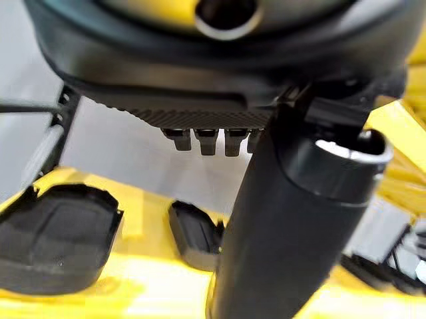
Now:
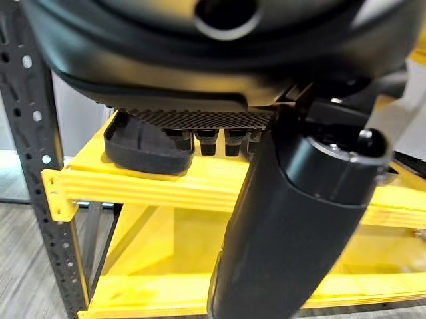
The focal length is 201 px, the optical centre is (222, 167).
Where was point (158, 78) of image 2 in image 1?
on the gripper
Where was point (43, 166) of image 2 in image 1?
out of view
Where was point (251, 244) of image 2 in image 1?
on the gripper
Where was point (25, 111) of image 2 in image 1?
out of view
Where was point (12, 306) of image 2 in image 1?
out of view
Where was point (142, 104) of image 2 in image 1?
on the gripper
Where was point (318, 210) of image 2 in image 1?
on the gripper
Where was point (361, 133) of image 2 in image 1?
on the gripper
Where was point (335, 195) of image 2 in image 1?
on the gripper
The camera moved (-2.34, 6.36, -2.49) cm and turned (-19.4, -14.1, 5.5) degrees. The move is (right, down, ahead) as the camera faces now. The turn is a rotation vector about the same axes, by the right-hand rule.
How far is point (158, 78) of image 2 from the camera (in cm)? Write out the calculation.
Match in image 1: it moves with the camera, so can't triangulate
Estimated depth ≈ 5.2 cm
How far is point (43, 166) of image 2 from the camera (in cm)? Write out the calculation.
Match in image 1: out of view, so can't triangulate
Estimated depth ≈ 29.9 cm
